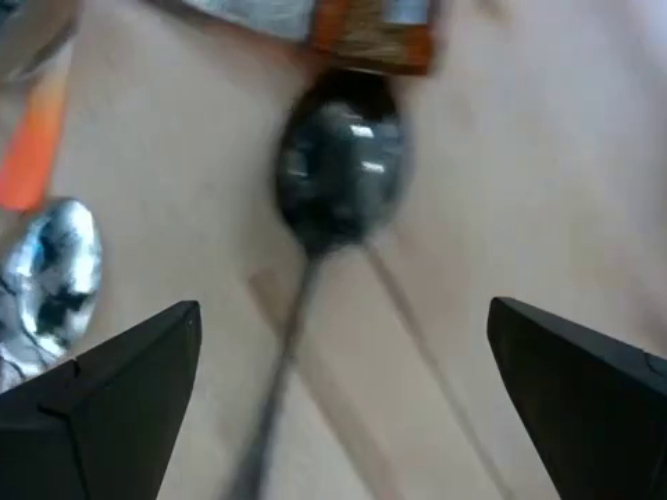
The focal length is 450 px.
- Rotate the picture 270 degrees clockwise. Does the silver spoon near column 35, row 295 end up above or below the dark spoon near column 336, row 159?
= below
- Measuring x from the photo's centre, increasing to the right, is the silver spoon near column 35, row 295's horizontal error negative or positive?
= negative
